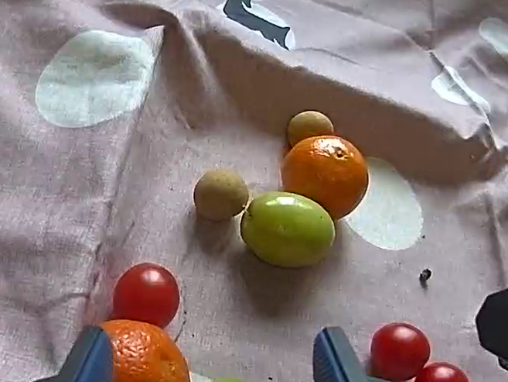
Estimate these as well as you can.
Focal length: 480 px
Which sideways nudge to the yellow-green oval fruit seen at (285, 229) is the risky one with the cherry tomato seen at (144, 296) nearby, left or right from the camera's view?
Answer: left
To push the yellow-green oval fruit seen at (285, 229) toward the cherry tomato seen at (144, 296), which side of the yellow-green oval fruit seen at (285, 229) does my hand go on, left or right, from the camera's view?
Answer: right
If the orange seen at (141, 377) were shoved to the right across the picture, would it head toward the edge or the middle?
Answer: the middle
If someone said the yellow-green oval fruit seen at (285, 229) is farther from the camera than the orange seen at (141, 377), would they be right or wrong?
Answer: right
